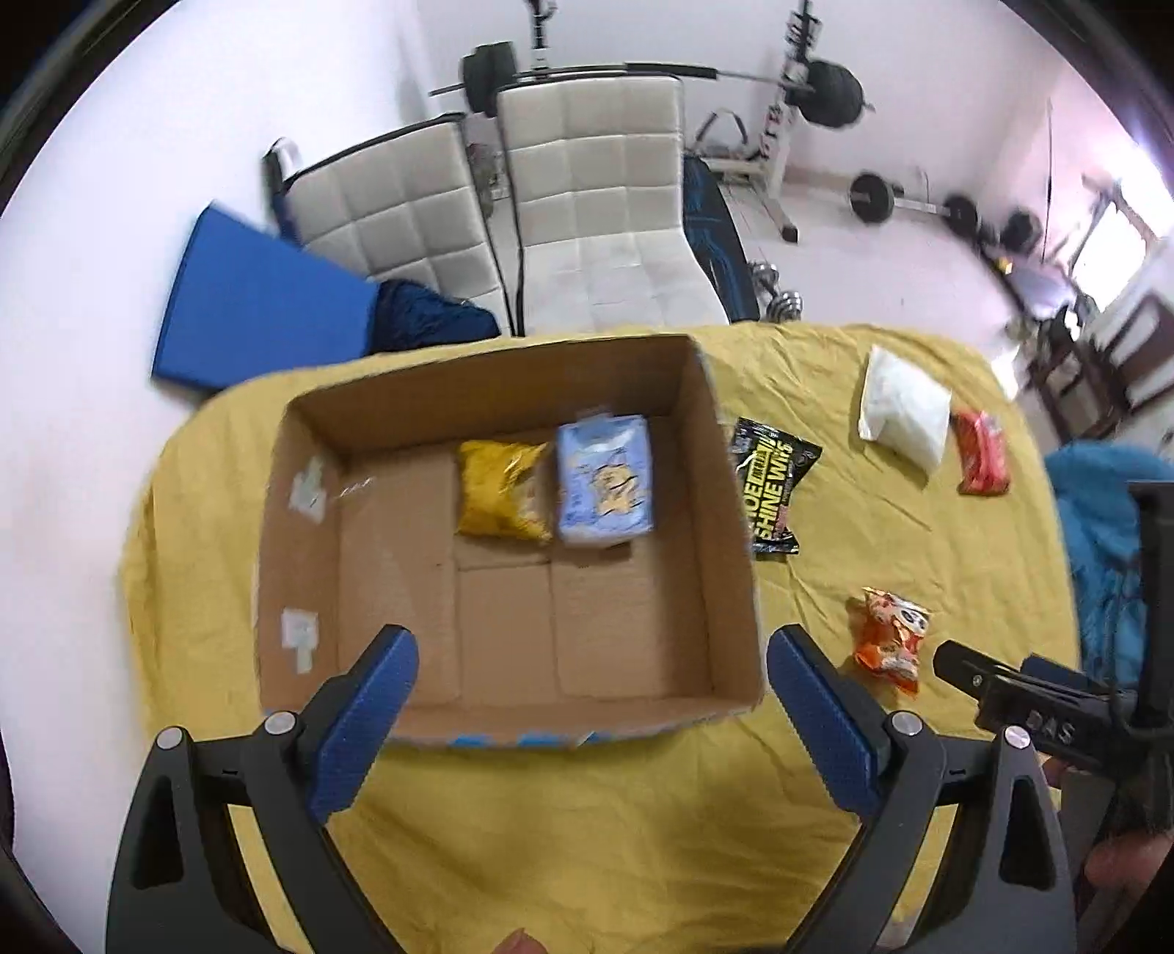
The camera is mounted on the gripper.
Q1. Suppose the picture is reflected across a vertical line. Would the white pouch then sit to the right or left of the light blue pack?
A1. left

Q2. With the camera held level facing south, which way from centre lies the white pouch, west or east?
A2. west

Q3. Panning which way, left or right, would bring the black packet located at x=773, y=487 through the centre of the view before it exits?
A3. right

